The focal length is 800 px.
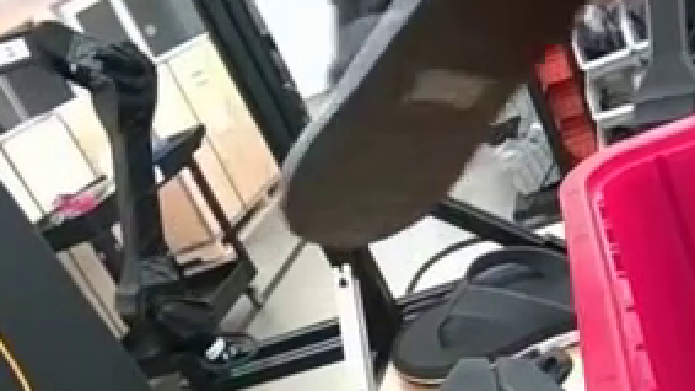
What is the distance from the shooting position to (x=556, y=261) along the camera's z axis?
737 millimetres

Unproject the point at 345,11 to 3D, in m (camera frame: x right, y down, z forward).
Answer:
(0.000, -0.103, 0.462)

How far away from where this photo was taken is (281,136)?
0.789 meters

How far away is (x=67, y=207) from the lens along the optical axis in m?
3.159

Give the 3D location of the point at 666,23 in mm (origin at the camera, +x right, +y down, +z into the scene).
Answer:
(279, -150, 686)

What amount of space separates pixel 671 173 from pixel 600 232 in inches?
3.76

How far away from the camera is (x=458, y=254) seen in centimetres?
98.2

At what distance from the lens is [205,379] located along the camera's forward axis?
97.1 centimetres

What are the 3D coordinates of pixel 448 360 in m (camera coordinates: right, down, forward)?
(0.094, 0.152, 0.723)

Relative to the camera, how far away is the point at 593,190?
467 mm

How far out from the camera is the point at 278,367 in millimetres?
940

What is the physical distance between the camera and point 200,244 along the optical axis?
4308 mm

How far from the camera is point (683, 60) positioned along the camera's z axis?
67.3 centimetres
